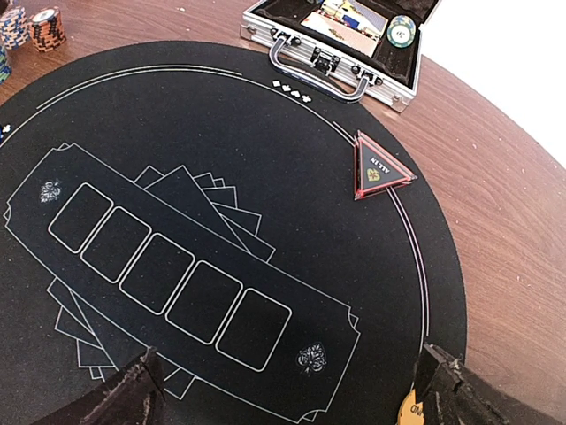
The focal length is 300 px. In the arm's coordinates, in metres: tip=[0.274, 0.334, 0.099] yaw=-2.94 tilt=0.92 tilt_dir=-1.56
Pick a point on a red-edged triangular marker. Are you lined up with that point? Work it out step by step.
Red-edged triangular marker: at (380, 172)
Going straight down, the gripper lands at: (259, 363)
Error right in the picture ≈ 0.100 m
Error up in the picture ≈ 0.149 m
Picture right, in the arm's axes = (cos(yaw), sin(yaw)) = (cos(-2.94), sin(-2.94)) = (-0.980, -0.200)
Picture up, in the arm's axes = (-sin(yaw), cos(yaw)) = (0.200, -0.980)
Move = error right × picture right + error up × picture up = 0.100 × (-0.980, -0.200) + 0.149 × (0.200, -0.980) = (-0.068, -0.166) m
New position = tip + move = (0.274, 0.334) + (-0.068, -0.166) = (0.206, 0.168) m
Length of the move = √((-0.068)² + (-0.166)²) = 0.179 m
Lined up (within 0.02 m)? 0.179 ≥ 0.02, so no
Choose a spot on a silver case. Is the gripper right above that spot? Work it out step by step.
Silver case: at (395, 95)
Going straight down, the gripper lands at: (259, 363)
Error right in the picture ≈ 0.134 m
Error up in the picture ≈ 0.247 m
Picture right, in the arm's axes = (cos(yaw), sin(yaw)) = (cos(-2.94), sin(-2.94)) = (-0.980, -0.200)
Picture up, in the arm's axes = (-sin(yaw), cos(yaw)) = (0.200, -0.980)
Move = error right × picture right + error up × picture up = 0.134 × (-0.980, -0.200) + 0.247 × (0.200, -0.980) = (-0.082, -0.269) m
New position = tip + move = (0.274, 0.334) + (-0.082, -0.269) = (0.192, 0.065) m
Length of the move = √((-0.082)² + (-0.269)²) = 0.281 m
Lined up (within 0.02 m)? 0.281 ≥ 0.02, so no
